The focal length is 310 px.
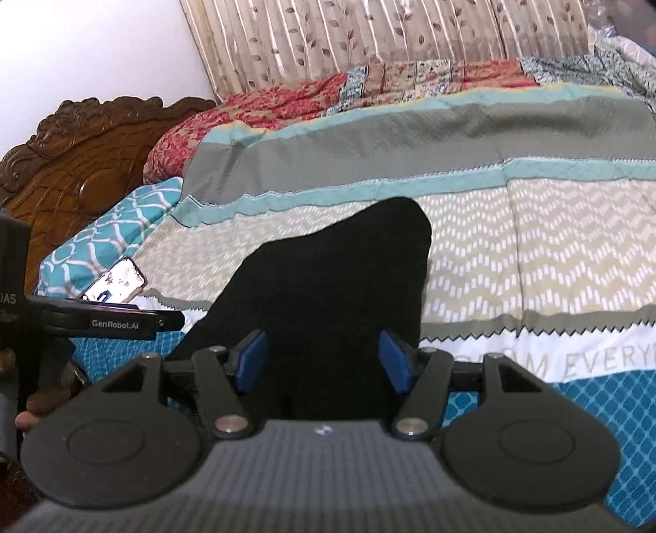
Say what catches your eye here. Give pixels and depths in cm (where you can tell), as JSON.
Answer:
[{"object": "pants", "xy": [328, 283]}, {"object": "carved wooden headboard", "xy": [83, 163], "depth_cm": 80.3}]

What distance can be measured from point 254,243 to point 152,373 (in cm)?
41.2

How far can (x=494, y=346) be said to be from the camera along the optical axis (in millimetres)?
188

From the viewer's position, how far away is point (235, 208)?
677mm

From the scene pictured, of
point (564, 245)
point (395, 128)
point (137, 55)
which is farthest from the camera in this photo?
point (137, 55)

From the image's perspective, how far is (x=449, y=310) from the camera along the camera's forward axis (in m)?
0.243

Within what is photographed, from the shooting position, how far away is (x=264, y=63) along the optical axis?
4.148 ft

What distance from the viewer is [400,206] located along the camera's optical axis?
26.9 cm

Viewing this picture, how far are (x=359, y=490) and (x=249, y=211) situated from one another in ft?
2.083

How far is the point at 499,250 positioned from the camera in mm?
275

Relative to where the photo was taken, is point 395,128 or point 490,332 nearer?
point 490,332

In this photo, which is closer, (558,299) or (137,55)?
(558,299)

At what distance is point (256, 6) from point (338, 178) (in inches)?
47.95

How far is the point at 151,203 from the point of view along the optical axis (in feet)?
2.557

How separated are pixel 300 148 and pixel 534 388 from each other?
76.8 centimetres

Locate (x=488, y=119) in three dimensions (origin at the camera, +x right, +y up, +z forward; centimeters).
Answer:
(34.1, 29.7, 51.1)

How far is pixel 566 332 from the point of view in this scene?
0.167 metres

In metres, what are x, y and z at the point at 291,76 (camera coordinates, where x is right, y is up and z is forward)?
(-0.154, 0.902, 1.275)
